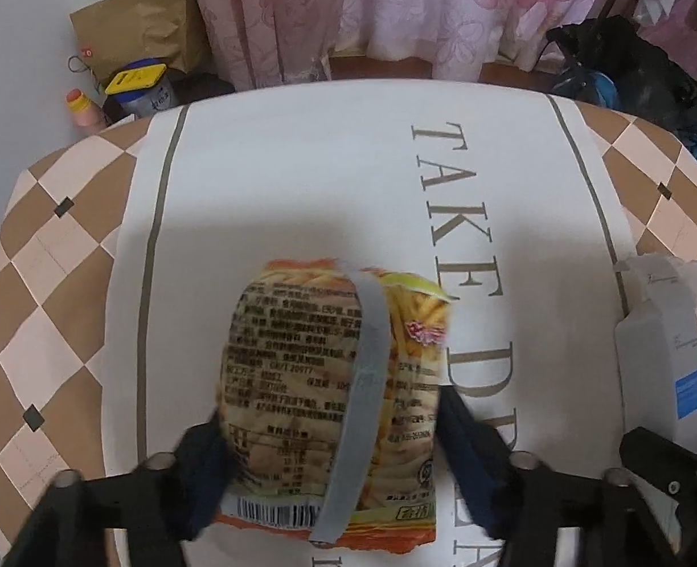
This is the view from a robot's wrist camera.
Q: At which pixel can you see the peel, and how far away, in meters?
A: Not in the image.
Q: Can you tell how far the snack bag @ column 332, row 402 is from the camera?
A: 0.085 m.
